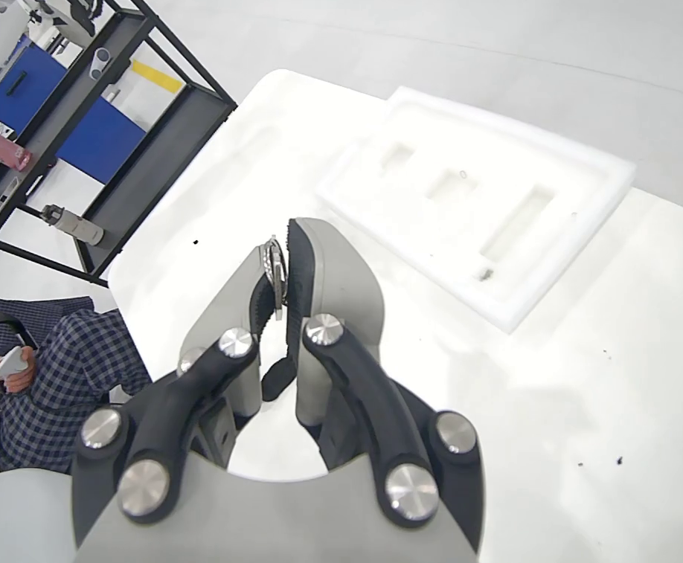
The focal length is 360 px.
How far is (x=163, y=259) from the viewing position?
65.9 cm

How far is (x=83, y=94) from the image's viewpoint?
847 millimetres

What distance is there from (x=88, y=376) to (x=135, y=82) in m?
2.628

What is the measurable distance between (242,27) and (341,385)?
2515 millimetres

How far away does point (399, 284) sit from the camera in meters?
0.462

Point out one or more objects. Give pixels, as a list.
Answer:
- black rack (126,111)

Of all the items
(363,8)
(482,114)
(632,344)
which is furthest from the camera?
(363,8)

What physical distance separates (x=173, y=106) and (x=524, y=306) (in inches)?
54.84

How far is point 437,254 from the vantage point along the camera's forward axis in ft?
1.368

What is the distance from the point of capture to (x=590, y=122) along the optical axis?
3.278ft

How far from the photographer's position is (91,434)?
0.068 meters

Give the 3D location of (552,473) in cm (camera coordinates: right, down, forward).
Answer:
(18.9, 17.2, 35.1)

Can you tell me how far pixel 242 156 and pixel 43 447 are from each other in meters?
0.742

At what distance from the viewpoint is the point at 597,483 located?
337 mm

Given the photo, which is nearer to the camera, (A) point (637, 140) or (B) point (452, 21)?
(A) point (637, 140)

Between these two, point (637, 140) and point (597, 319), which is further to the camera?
point (637, 140)

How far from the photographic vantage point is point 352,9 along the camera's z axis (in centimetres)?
157.4

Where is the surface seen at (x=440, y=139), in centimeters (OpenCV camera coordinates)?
(12.6, -18.5, 46.1)
